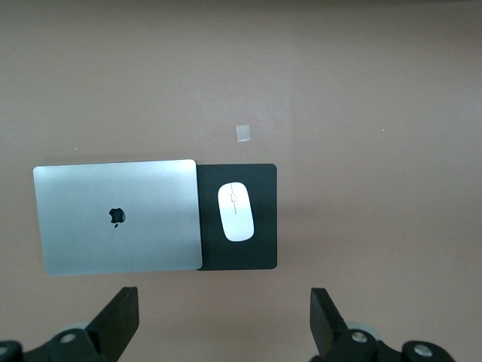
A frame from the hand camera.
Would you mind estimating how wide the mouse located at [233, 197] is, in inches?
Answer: 2.2 in
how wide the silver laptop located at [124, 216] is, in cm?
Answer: 20.9 cm
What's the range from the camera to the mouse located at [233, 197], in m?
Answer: 0.542 m
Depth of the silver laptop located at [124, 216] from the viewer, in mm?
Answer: 546 mm
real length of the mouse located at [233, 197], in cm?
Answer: 11.1 cm
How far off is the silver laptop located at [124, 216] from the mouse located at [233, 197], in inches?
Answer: 8.2 in
